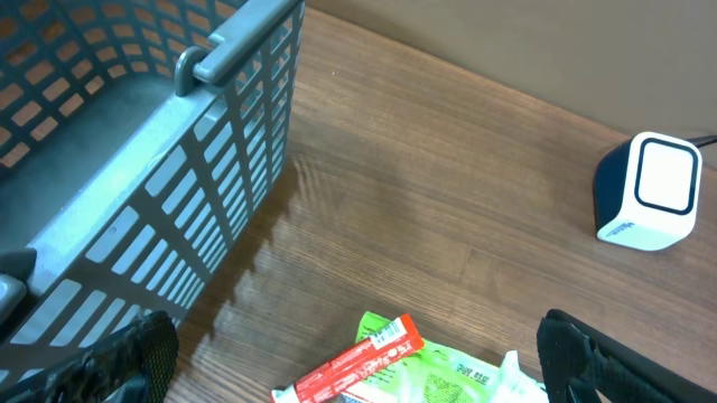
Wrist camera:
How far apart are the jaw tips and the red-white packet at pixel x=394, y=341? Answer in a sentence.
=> From the end effector fingertips to the red-white packet at pixel x=394, y=341 it is 26.3 cm.
